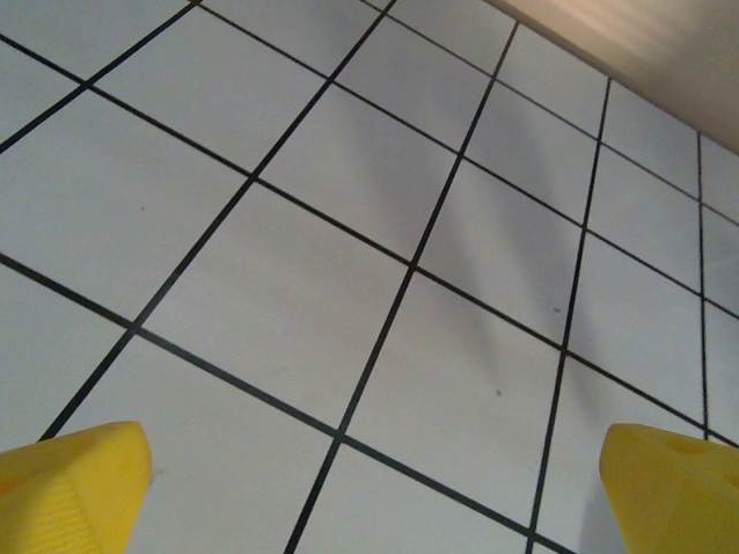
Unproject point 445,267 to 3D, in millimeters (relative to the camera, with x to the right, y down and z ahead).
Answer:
(43, -6, 261)

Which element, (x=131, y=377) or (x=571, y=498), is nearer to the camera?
(x=131, y=377)

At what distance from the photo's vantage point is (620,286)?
11.81 inches

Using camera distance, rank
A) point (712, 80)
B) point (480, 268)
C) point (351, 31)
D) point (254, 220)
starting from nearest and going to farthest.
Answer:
point (254, 220)
point (480, 268)
point (351, 31)
point (712, 80)

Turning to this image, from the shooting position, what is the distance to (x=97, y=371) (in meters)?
0.182

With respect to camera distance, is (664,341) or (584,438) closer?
(584,438)

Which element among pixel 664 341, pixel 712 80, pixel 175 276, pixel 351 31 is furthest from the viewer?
pixel 712 80

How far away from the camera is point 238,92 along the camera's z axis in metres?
0.272

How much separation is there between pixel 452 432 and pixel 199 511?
114 millimetres

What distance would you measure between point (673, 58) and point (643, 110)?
0.062 meters

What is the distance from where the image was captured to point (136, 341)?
19.1 cm

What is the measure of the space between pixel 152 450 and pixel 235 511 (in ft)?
0.131

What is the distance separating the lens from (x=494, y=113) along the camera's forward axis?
0.342 m

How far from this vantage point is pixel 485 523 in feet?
0.665

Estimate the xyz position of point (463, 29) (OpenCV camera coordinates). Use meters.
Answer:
(0.079, -0.206, 0.381)

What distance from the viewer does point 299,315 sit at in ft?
0.721

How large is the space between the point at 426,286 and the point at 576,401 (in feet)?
0.336

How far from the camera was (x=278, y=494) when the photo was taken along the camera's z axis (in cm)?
18.2

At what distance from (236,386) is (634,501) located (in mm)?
154

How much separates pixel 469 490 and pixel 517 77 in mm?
318

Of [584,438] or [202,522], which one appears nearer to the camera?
[202,522]

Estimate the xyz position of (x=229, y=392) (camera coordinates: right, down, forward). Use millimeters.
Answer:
(-59, 49, 194)

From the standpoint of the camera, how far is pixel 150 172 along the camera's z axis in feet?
0.752
